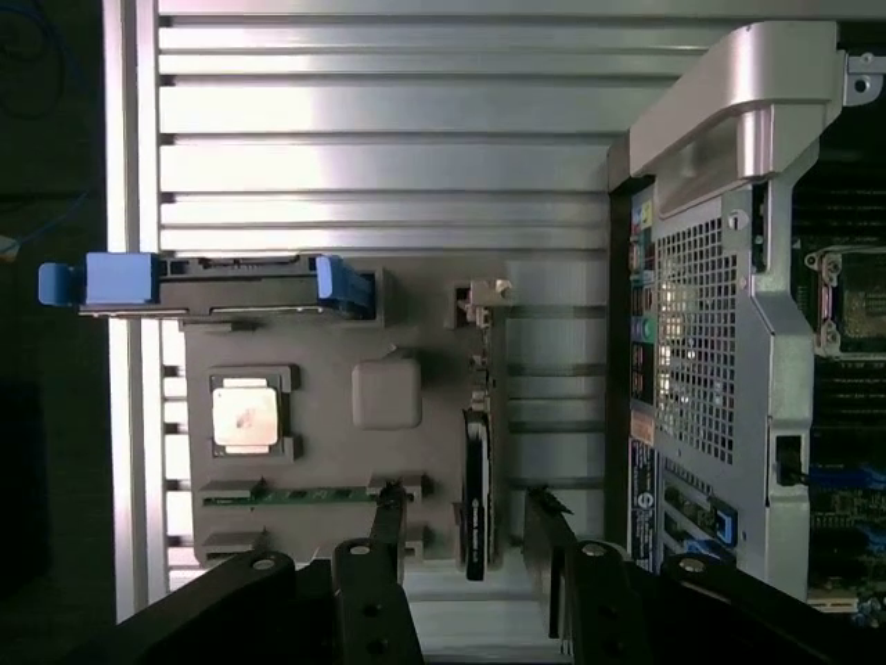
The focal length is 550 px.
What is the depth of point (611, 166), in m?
0.354
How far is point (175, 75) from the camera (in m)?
0.373
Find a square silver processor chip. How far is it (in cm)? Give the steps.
Position in the image: (244, 409)
Opposite edges: (245, 381), (245, 453)
Apparent span = 453 − 381 = 72 px
Real span ≈ 4.8 cm
Distance = focal length × real span ÷ apparent span = 550 × 4.8 ÷ 72 = 36.7 cm
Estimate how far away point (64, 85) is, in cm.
116.5
